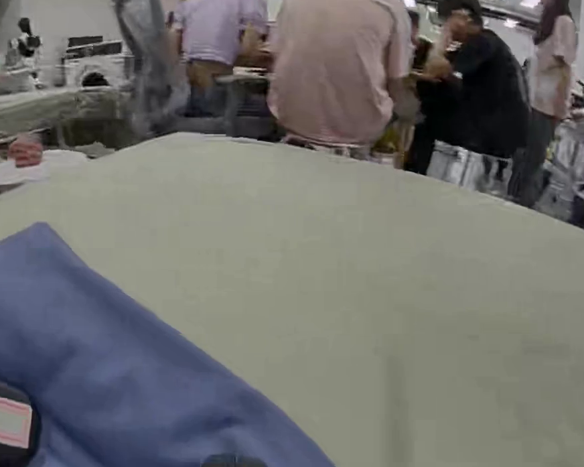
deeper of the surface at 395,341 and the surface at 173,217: The surface at 173,217
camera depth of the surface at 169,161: 84 centimeters
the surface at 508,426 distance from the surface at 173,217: 50 centimeters
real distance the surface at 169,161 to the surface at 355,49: 70 centimeters
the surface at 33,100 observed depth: 139 centimeters
